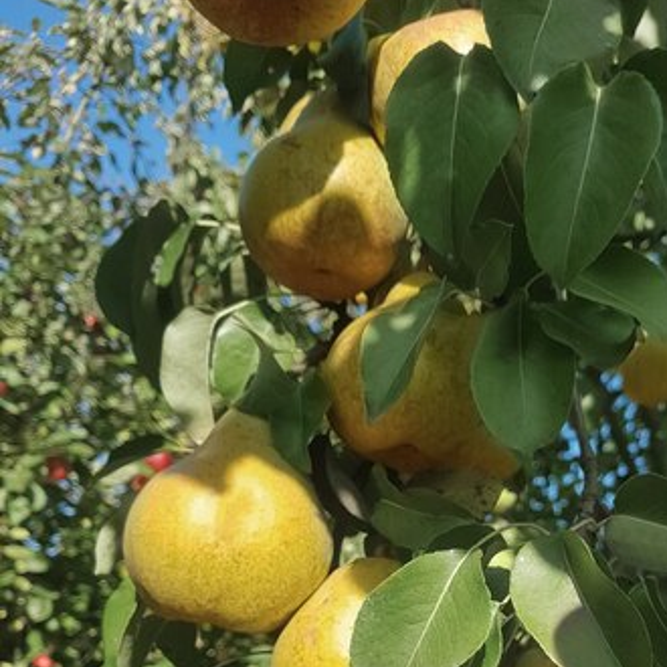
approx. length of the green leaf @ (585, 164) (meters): 0.069
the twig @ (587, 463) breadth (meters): 0.005
